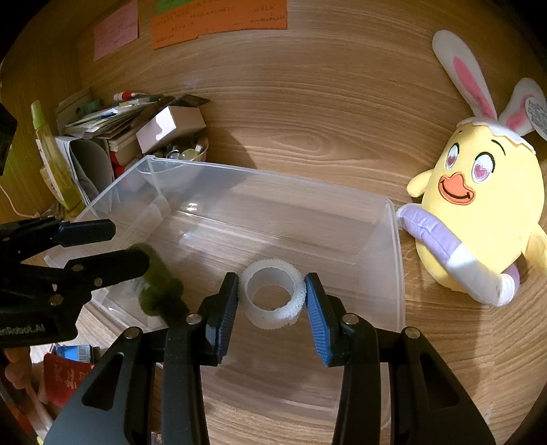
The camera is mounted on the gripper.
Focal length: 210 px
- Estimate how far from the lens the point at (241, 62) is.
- Around 7.9 inches
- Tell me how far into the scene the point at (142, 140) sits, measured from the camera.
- Around 9.0 inches
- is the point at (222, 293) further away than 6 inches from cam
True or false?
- False
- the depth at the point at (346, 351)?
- Around 2.5 inches
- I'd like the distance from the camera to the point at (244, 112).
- Around 9.9 inches
